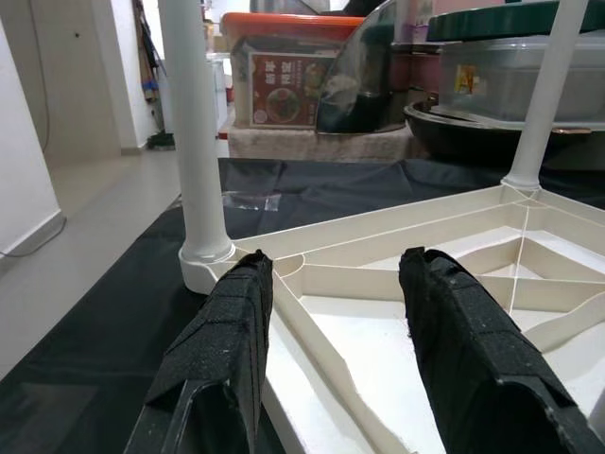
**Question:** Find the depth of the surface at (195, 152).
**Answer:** About 30.9 cm

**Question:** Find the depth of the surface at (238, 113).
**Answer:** About 109.7 cm

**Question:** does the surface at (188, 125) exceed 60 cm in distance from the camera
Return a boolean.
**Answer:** False

